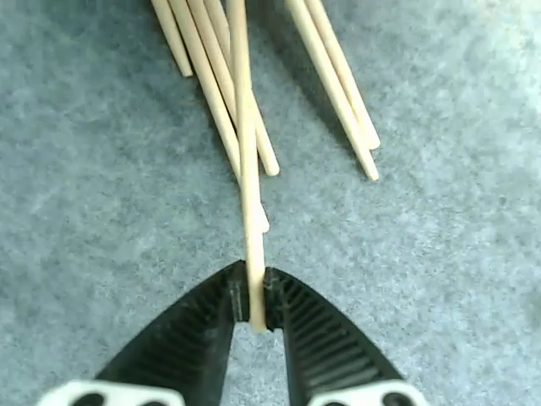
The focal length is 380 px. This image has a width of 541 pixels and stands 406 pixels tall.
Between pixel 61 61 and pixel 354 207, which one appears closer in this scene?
pixel 61 61

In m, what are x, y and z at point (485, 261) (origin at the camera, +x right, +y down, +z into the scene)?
(0.096, 0.027, 0.180)

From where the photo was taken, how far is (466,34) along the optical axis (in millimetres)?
155

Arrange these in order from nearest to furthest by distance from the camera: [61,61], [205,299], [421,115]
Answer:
[205,299] → [61,61] → [421,115]

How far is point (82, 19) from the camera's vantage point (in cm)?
13.8

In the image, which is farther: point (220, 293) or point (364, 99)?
point (364, 99)

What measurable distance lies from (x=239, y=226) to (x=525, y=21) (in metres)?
0.14

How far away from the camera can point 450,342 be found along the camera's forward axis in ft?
0.61

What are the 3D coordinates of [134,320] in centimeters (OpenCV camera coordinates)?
(-6.3, 5.1, 16.5)

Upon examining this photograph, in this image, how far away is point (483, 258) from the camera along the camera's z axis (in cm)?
17.9

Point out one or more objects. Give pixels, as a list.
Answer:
- chopsticks [246,127]

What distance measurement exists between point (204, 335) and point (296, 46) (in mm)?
111

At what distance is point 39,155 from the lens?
14.7 cm

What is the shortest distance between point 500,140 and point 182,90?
0.447ft

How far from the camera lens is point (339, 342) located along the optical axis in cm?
9.2

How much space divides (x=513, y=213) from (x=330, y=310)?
12.1cm

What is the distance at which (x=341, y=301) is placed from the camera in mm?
176

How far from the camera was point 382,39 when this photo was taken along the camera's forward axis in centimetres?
15.2
